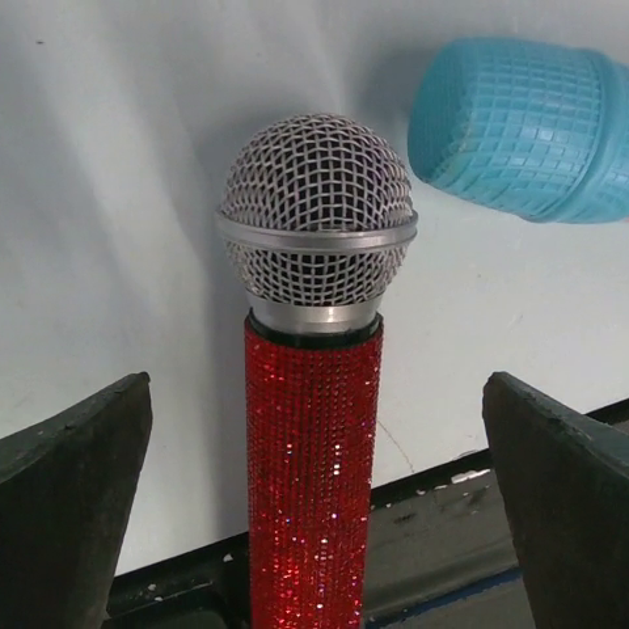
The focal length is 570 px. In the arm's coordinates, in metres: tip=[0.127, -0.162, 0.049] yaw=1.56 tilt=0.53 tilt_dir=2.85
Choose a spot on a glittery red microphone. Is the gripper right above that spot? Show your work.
Glittery red microphone: at (316, 215)
Where the gripper would land: (316, 387)
Gap right in the picture ≈ -0.002 m
Gap up in the picture ≈ 0.047 m
Picture right, in the arm's axes = (cos(yaw), sin(yaw)) = (cos(1.56), sin(1.56)) = (0.011, 1.000)
Picture up, in the arm's axes = (-sin(yaw), cos(yaw)) = (-1.000, 0.011)
Move = gap right × picture right + gap up × picture up = -0.002 × (0.011, 1.000) + 0.047 × (-1.000, 0.011) = (-0.047, -0.001) m
New position = tip + move = (0.127, -0.162) + (-0.047, -0.001) = (0.080, -0.163) m
Distance to move = √((-0.047)² + (-0.001)²) = 0.047 m
Lined up (within 0.02 m)? 0.047 ≥ 0.02, so no
